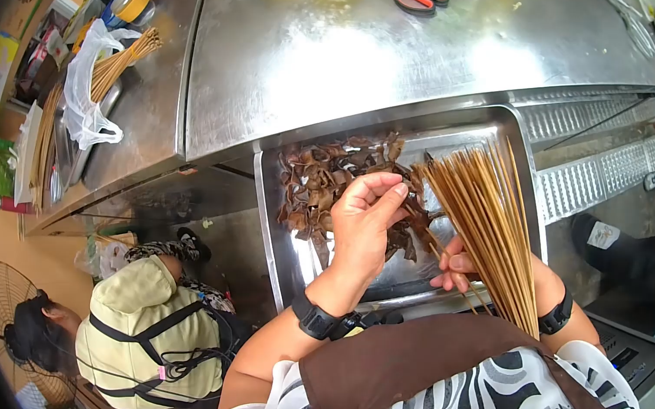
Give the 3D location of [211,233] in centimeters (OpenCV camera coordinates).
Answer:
(-55.4, 14.2, 118.8)

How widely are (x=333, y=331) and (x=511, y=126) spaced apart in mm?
366

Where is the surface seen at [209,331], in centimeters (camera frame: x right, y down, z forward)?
(-32.9, 34.6, 61.7)

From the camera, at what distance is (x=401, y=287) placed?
0.362 m

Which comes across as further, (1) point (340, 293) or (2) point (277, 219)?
(2) point (277, 219)

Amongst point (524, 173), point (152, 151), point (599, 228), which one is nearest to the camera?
point (524, 173)

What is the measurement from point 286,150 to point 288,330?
255mm

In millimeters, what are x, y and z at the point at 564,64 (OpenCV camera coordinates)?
(318, -188, 217)

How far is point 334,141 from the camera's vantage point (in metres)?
0.369

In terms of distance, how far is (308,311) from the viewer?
10.48 inches

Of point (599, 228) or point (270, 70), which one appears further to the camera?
point (599, 228)

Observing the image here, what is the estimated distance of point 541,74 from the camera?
0.228 meters

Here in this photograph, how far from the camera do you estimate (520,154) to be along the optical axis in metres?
0.301

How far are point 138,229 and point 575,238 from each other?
87.20 inches

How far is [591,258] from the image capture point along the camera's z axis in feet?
2.572

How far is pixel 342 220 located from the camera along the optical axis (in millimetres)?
276

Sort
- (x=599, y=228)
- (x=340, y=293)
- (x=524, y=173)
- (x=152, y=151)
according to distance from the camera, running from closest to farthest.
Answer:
(x=340, y=293) < (x=524, y=173) < (x=152, y=151) < (x=599, y=228)

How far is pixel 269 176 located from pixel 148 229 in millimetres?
1215

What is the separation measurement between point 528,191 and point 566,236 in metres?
1.018

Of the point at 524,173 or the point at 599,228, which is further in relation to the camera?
the point at 599,228

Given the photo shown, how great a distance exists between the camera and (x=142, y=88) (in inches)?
14.23

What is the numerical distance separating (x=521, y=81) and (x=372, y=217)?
0.252 metres

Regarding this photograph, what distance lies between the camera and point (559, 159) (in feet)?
2.926
